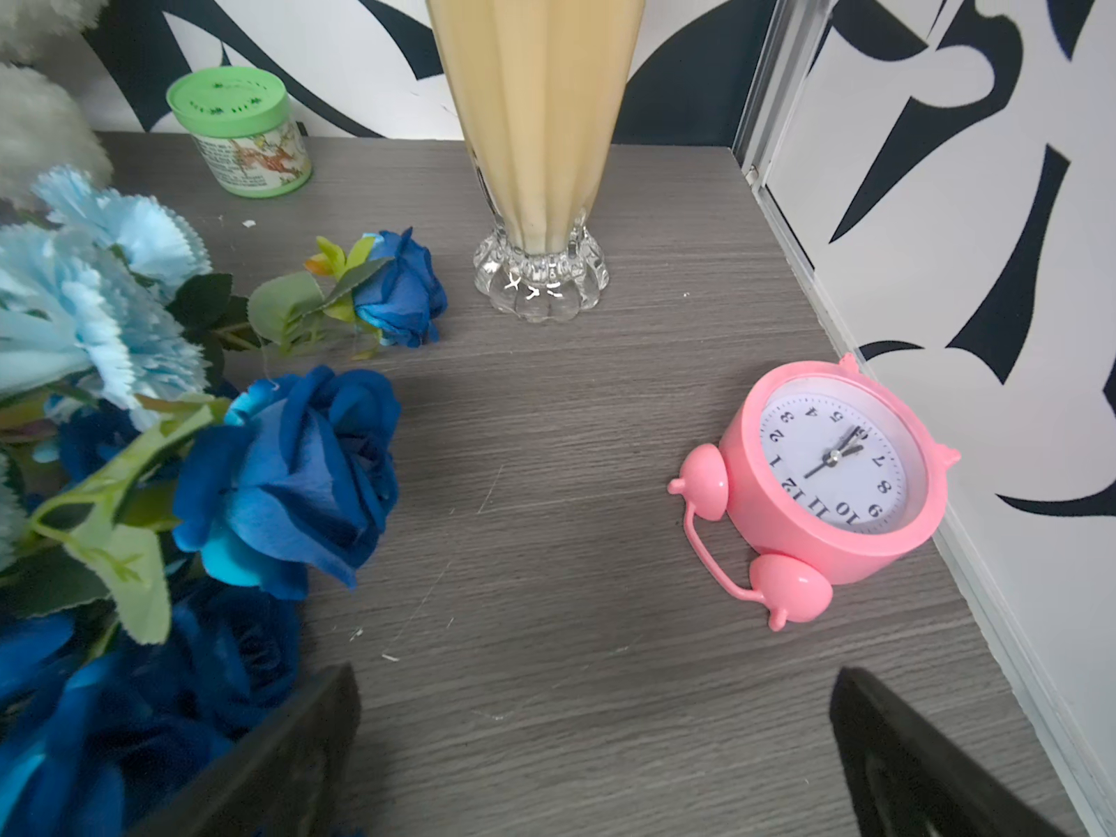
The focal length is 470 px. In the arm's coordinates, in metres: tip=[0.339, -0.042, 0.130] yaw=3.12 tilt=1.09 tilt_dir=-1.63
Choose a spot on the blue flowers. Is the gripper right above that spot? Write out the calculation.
Blue flowers: at (289, 472)
Spot straight below the gripper: (595, 738)
Offset right in the image ~ -0.101 m
Offset up in the image ~ 0.058 m
Image right, in the arm's axes = (cos(yaw), sin(yaw)) = (cos(3.12), sin(3.12)) = (-1.000, 0.022)
Image up, in the arm's axes = (-sin(yaw), cos(yaw)) = (-0.022, -1.000)
Move = offset right * image right + offset up * image up = -0.101 * (-1.000, 0.022) + 0.058 * (-0.022, -1.000) = (0.100, -0.060) m
Goal = tip + move = (0.339, -0.042) + (0.100, -0.060) = (0.439, -0.102) m
Distance to move = sqrt(0.100**2 + (-0.060)**2) = 0.117 m
Lined up (within 0.02 m)? 0.117 >= 0.02, so no
